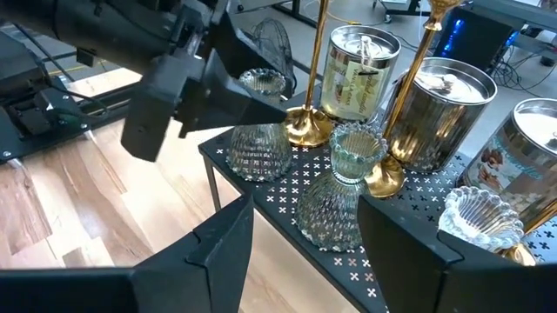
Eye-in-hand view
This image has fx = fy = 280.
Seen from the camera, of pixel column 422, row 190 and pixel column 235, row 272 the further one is pixel column 422, row 190.
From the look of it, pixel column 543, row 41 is 240 cm from the camera.
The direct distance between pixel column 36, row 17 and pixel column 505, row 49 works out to 297 cm.
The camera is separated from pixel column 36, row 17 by 16 cm.
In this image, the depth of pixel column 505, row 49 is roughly 226 cm.
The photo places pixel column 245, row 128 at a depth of 26 cm.
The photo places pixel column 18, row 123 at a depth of 44 cm.
